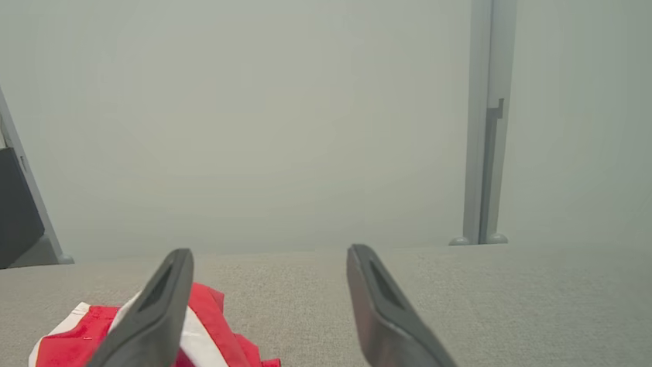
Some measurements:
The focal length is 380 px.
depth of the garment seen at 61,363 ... 10 in
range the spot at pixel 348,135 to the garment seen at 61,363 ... 24 in
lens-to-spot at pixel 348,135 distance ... 30 in
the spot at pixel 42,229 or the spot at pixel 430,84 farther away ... the spot at pixel 42,229
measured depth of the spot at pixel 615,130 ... 29 in
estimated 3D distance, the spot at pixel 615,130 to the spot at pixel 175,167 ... 32 in
